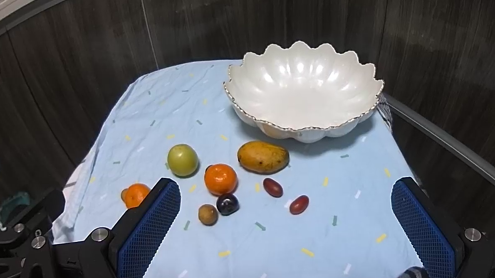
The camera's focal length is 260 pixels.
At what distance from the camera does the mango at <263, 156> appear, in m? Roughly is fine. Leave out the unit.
0.36

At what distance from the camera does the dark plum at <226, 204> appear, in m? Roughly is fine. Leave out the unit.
0.30

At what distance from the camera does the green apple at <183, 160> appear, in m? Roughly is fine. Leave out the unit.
0.35

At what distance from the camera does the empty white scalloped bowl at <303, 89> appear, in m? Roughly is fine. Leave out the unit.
0.54

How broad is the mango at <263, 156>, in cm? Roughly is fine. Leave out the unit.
5

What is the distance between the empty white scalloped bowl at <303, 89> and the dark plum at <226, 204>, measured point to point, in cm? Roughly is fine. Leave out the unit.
31

